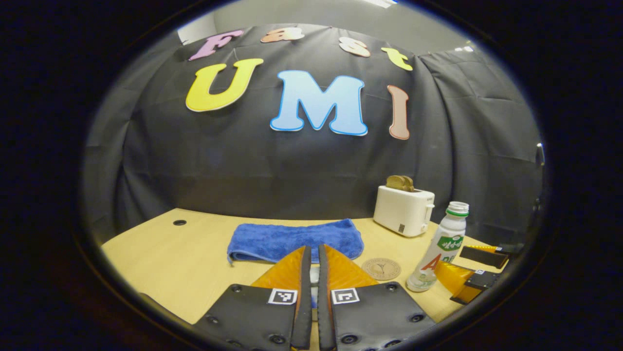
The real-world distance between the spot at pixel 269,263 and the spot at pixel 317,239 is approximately 151 mm.
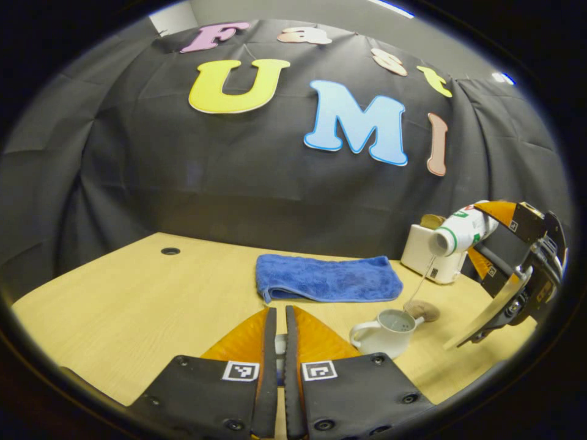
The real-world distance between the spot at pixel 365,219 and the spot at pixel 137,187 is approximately 852 mm.
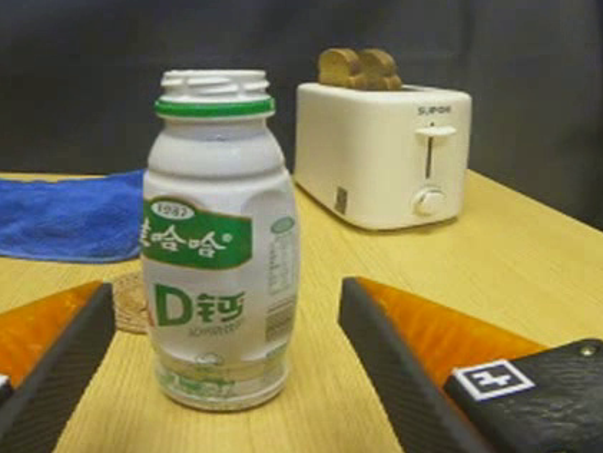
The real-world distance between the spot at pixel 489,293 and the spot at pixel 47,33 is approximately 586 mm.
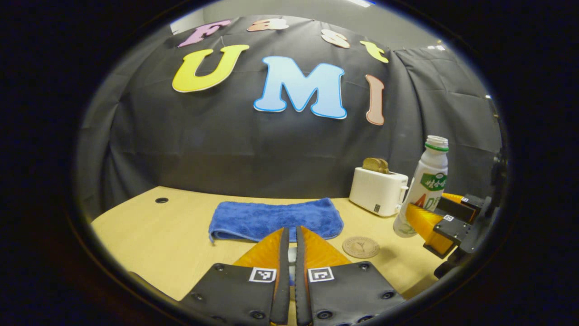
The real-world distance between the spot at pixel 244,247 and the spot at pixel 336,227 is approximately 243 mm.
